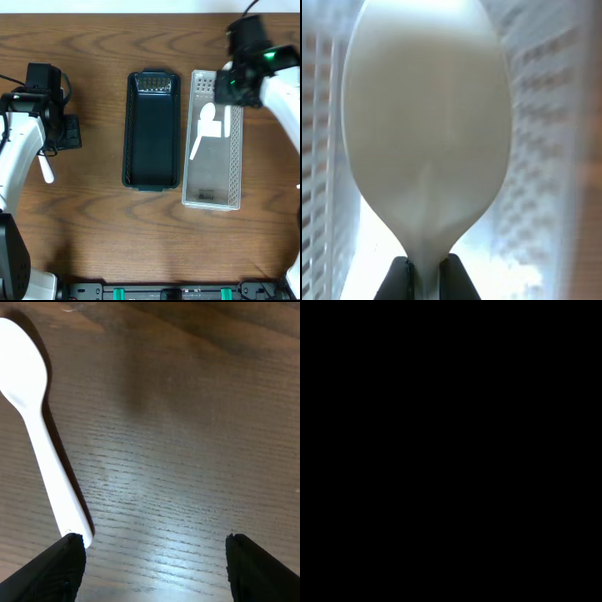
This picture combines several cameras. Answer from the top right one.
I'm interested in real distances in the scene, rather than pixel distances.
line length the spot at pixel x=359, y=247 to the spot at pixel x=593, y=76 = 17.4 cm
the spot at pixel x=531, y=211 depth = 22.1 cm
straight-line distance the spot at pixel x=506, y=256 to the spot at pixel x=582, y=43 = 13.5 cm
